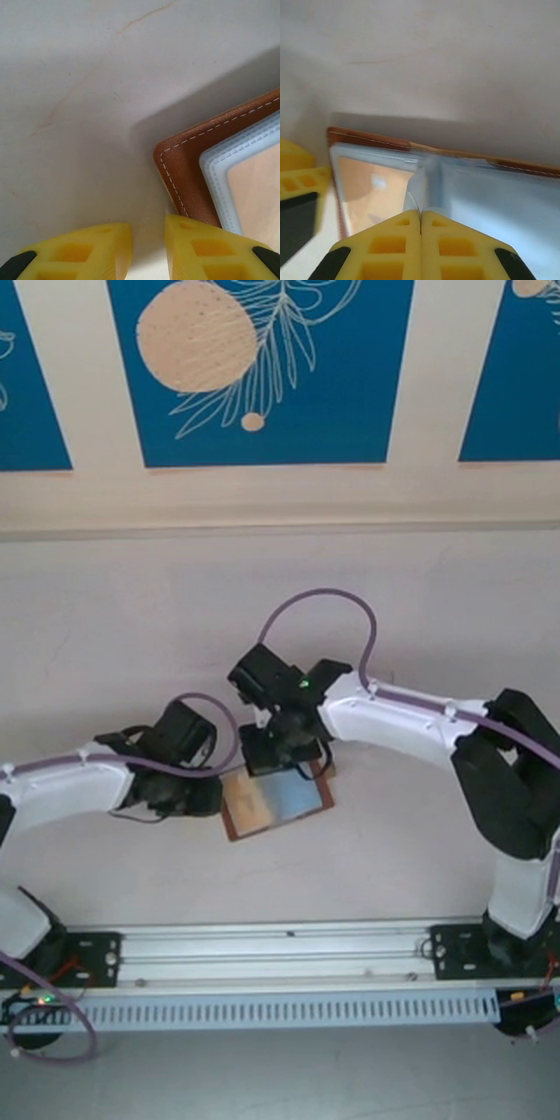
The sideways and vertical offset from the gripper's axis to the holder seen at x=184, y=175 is 14 mm right and 24 mm up.
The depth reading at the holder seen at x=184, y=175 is 83 mm.
